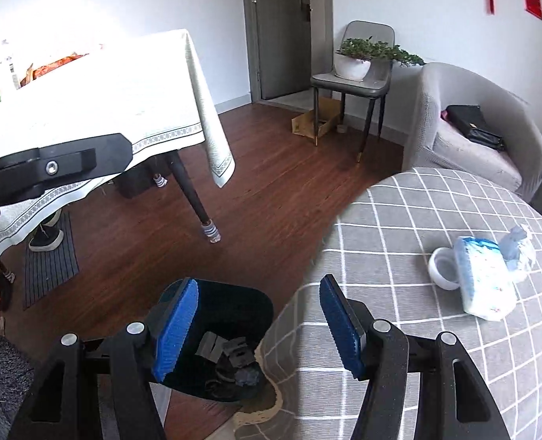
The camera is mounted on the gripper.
Prompt: Let me know the depth of the white cloth @ column 120, row 107.
Response: approximately 393 millimetres

Prompt: Kindly provide the distance between the dark teal trash bin @ column 255, row 307 and the small white cup @ column 443, row 268.
Response: approximately 380 millimetres

Prompt: If you measured from the camera, would pixel column 195, row 98 or pixel column 449, row 313 be closer?
Response: pixel column 449, row 313

Prompt: What is the distance between the camera and the round checked tablecloth @ column 397, row 250?
Response: approximately 194 millimetres

Prompt: Would the dark teal trash bin @ column 255, row 307 be more than 200 millimetres from the camera in this shot?
Response: yes

Prompt: Give the 3D distance separating the round checked tablecloth @ column 397, row 250 and the white cloth @ column 120, row 107.
Response: approximately 532 millimetres

Prompt: what is distance of pixel column 164, row 120 to the camera
Response: approximately 475 millimetres

Prompt: Is the small white cup @ column 443, row 268 or pixel column 259, row 22 the nearer one?
Response: the small white cup @ column 443, row 268

